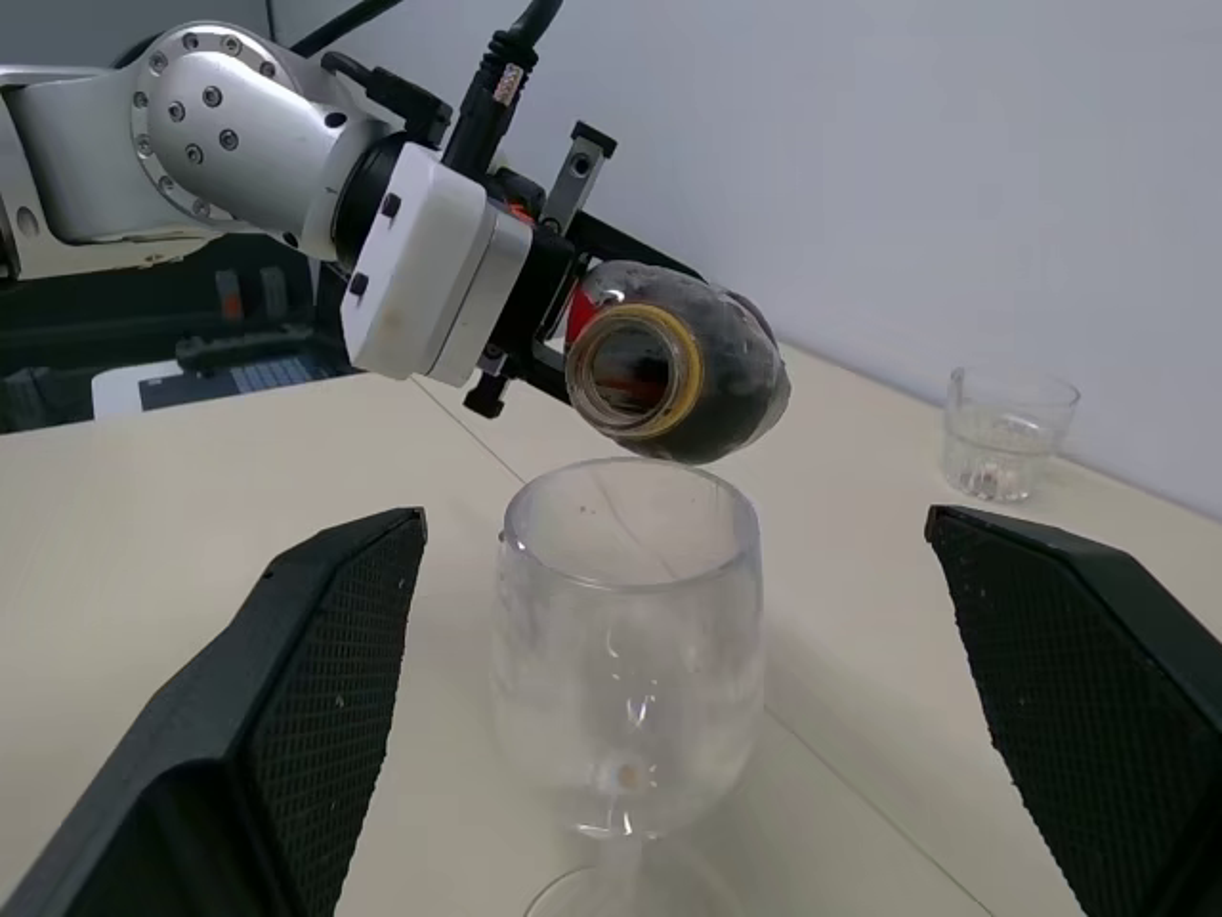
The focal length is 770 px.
Q1. The dark drink: how wide? Tell me briefly.
A1. Close to 2.3 inches.

Q2. Please tell me the depth of the dark drink as seen from the camera. Answer in a sentence.
A2. That's 7.0 inches.

